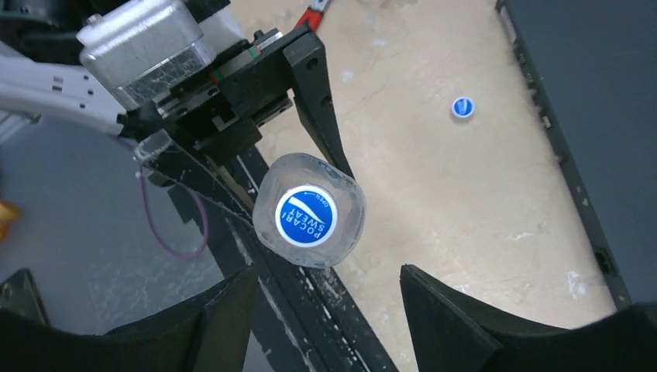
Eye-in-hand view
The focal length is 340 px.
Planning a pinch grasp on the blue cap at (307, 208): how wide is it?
approx. 2.9 cm
